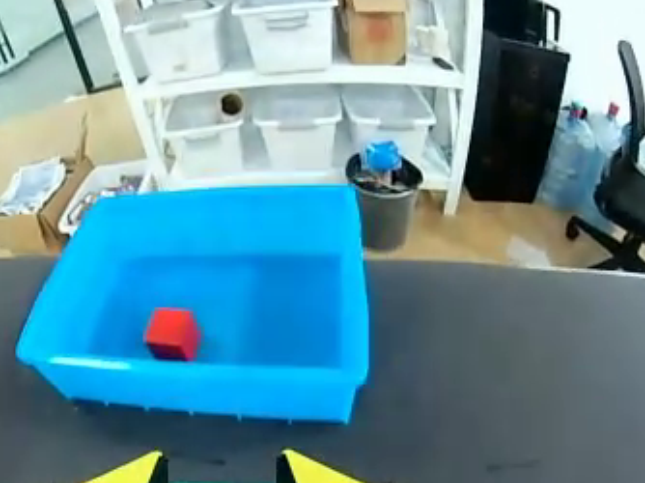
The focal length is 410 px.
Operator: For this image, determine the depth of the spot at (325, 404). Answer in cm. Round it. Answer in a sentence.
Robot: Relative to the camera, the spot at (325, 404) sits at a depth of 23 cm.
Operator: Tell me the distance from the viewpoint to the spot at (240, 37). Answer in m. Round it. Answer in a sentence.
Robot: The spot at (240, 37) has a depth from the camera of 1.27 m.
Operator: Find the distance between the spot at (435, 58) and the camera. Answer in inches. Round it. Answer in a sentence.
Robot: The spot at (435, 58) sits 50 in from the camera.
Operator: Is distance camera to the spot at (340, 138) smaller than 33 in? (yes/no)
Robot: no
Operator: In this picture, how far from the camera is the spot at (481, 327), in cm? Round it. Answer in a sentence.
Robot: The spot at (481, 327) is at a depth of 30 cm.
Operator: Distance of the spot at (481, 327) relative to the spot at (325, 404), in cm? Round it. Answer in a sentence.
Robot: The vector from the spot at (325, 404) to the spot at (481, 327) has a length of 15 cm.
